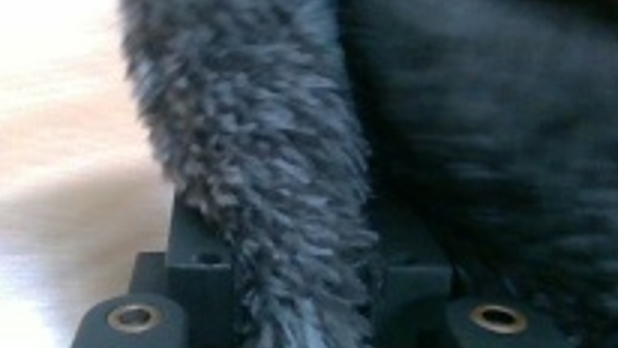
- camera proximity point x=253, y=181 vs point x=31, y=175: point x=253, y=181
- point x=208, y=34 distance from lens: 3.4 inches
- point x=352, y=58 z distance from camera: 3.7 inches
